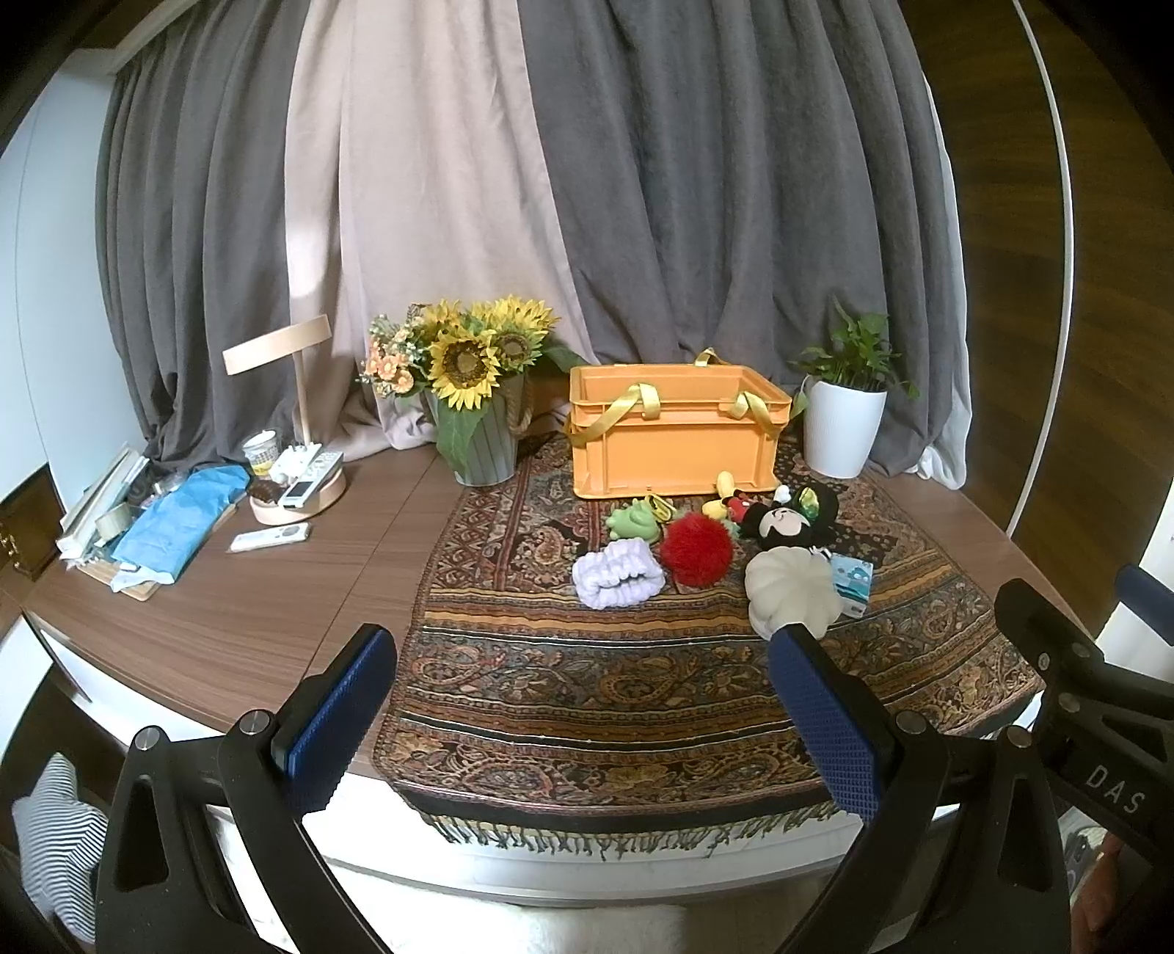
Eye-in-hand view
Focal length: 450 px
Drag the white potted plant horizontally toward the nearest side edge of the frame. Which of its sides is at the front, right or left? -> right
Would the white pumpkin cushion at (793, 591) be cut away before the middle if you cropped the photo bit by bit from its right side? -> yes
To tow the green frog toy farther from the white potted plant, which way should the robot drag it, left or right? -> left
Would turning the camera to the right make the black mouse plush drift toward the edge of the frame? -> no
